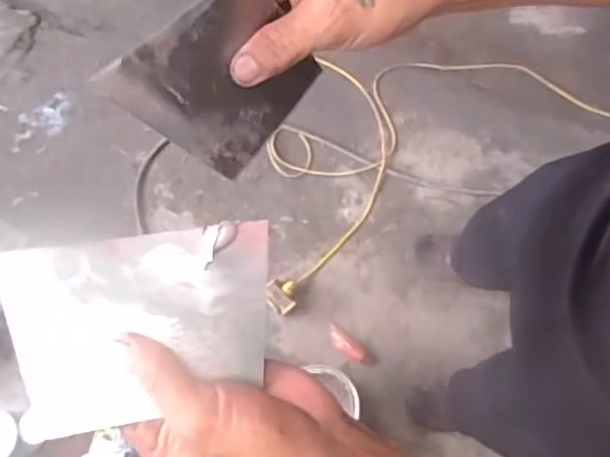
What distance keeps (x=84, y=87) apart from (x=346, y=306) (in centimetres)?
91.3

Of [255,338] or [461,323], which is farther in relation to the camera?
[461,323]

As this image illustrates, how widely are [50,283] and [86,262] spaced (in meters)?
0.02

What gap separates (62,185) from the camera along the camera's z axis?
1.50 metres

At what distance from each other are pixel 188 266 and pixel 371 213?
114.2 cm

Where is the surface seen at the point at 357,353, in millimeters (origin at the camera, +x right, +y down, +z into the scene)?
(123, 284, 1332)

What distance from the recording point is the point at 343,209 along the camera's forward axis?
1470mm

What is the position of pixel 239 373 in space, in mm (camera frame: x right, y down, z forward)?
(-36, 81, 330)

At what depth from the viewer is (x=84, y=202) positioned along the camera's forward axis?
1499 millimetres

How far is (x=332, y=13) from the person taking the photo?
305mm

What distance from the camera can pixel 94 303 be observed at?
323 mm

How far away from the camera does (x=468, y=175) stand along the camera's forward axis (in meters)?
1.45

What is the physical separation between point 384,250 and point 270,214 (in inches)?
11.71

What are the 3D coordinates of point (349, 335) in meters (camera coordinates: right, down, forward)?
(0.106, 0.246, 1.348)

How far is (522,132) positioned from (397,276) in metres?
0.52

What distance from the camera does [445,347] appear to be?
133.4 centimetres

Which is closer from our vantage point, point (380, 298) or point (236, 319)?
point (236, 319)

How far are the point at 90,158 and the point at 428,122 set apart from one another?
88.7 centimetres

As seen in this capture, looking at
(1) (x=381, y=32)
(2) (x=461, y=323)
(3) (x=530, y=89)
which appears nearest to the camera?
(1) (x=381, y=32)

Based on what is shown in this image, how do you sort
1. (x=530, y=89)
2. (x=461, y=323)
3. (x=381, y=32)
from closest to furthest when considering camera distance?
1. (x=381, y=32)
2. (x=461, y=323)
3. (x=530, y=89)

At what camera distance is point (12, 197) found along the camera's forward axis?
4.871 ft

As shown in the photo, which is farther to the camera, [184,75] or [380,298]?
[380,298]

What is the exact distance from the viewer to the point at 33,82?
5.323 feet
